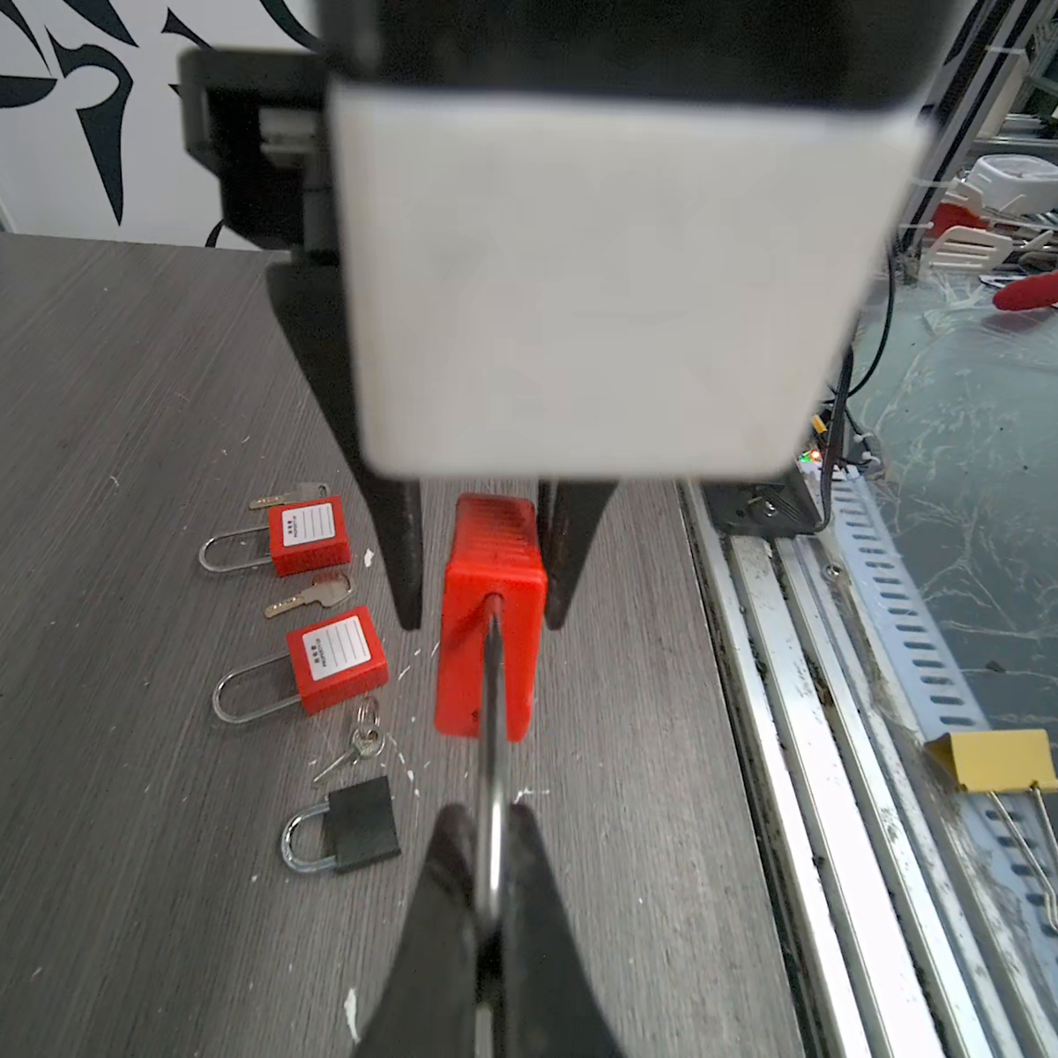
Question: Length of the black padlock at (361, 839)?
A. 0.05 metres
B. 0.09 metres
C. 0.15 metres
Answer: A

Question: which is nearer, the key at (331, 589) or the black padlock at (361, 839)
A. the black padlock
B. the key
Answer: A

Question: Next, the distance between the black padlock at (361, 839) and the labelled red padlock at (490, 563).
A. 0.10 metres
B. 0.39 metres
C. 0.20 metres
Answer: C

